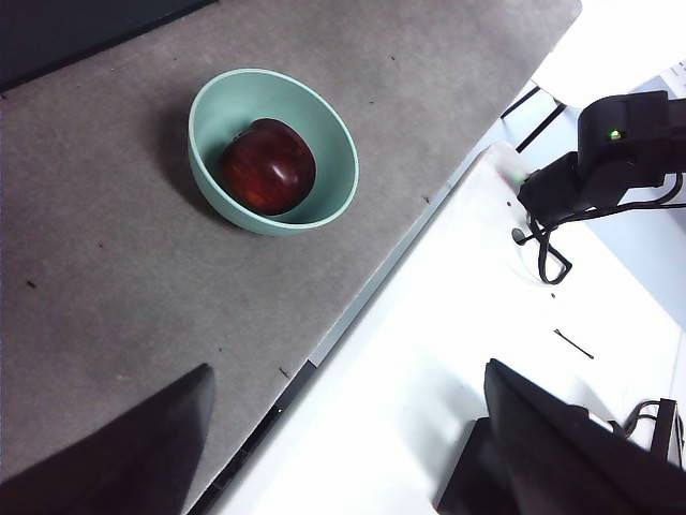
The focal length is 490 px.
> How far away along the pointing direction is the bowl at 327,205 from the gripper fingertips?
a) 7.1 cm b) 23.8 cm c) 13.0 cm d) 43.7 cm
b
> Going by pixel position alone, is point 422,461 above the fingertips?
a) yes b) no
b
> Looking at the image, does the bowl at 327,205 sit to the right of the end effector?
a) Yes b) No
b
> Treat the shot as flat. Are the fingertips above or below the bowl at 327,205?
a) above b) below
b
